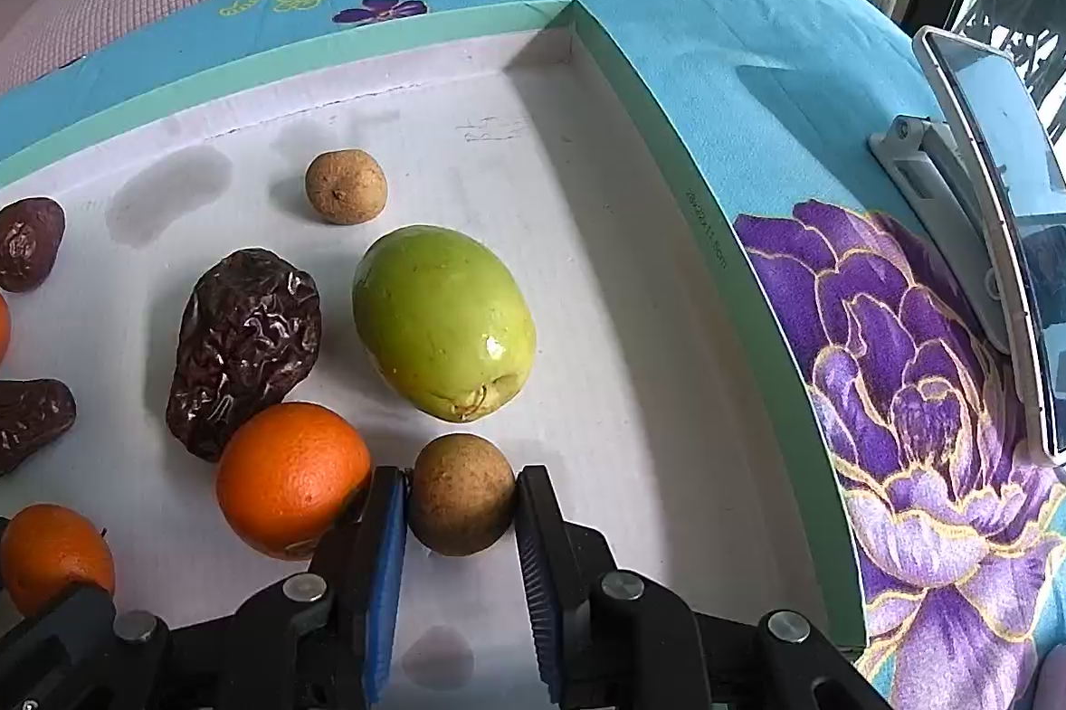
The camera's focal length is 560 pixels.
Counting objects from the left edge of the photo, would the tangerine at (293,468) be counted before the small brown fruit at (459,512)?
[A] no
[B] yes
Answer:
B
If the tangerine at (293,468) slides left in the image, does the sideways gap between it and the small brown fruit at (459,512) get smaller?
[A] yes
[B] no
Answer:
B
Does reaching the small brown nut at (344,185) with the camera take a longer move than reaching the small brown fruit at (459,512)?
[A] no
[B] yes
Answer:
B
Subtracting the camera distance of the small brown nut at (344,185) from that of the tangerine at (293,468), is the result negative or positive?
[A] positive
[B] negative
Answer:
B
